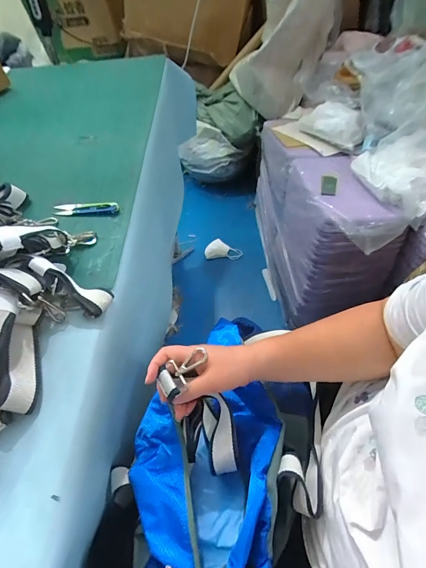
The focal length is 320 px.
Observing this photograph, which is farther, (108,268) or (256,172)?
(256,172)

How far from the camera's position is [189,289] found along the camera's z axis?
49.20 inches

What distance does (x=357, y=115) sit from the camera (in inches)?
41.77

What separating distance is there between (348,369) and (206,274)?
953mm

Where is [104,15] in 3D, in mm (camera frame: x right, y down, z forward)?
(-426, -1051, 1256)

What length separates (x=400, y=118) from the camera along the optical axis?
0.908 m

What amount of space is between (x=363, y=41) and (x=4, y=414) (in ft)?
5.000

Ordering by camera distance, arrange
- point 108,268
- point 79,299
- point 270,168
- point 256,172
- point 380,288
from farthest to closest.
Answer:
point 256,172
point 270,168
point 380,288
point 108,268
point 79,299

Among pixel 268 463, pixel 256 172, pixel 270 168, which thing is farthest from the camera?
pixel 256 172

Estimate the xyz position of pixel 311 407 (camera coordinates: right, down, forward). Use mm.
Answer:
(141, 178, 462)

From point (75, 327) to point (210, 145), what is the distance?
130.7 centimetres

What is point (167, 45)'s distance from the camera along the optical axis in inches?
51.21

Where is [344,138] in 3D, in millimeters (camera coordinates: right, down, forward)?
(444, -491, 1083)

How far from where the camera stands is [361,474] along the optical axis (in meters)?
0.340

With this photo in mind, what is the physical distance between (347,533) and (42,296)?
0.438 m

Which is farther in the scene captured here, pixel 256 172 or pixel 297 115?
pixel 256 172

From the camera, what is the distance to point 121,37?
4.424 feet

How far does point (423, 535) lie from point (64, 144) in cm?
77.6

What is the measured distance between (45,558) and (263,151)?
48.97 inches

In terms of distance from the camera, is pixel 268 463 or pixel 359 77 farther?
pixel 359 77

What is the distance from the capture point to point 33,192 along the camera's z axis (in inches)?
23.78

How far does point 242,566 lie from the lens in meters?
0.323

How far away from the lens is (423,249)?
0.854m
